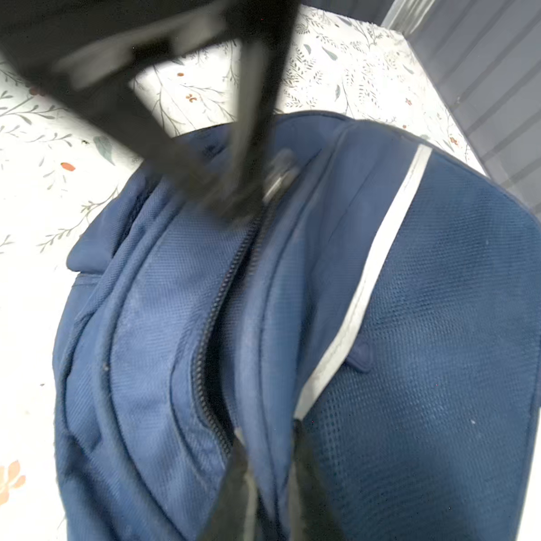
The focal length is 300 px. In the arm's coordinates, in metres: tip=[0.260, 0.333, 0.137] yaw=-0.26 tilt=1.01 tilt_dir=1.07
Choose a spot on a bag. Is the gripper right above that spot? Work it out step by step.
Bag: pixel (351, 367)
Spot straight below the gripper: (200, 437)
Gap right in the picture ≈ 0.036 m
Gap up in the picture ≈ 0.023 m
Picture right, in the arm's axes = (cos(yaw), sin(yaw)) = (cos(-0.26), sin(-0.26)) = (0.966, -0.257)
Picture up, in the arm's axes = (-sin(yaw), cos(yaw)) = (0.257, 0.966)
Move = gap right × picture right + gap up × picture up = 0.036 × (0.966, -0.257) + 0.023 × (0.257, 0.966) = (0.041, 0.013) m
New position = tip + move = (0.260, 0.333) + (0.041, 0.013) = (0.301, 0.346) m
Length of the move = √(0.041² + 0.013²) = 0.043 m
Lined up (within 0.02 m)? 0.043 ≥ 0.02, so no
